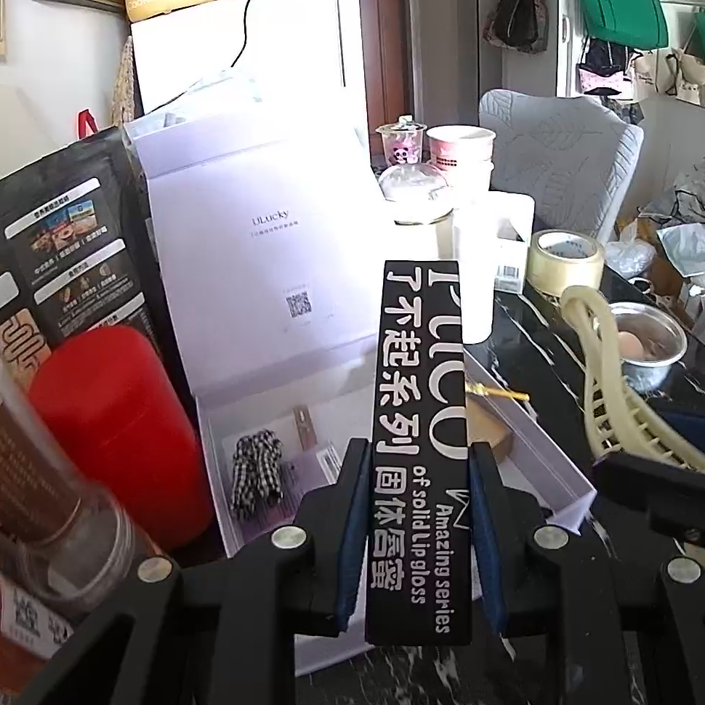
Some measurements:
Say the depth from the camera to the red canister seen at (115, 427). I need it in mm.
209
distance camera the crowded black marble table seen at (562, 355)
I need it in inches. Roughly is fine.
18
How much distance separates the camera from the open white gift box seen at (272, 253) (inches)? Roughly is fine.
15
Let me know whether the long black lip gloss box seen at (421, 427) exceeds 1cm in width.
yes
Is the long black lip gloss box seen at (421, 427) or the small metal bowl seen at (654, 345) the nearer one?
long black lip gloss box
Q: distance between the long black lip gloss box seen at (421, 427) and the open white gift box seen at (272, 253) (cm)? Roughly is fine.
31
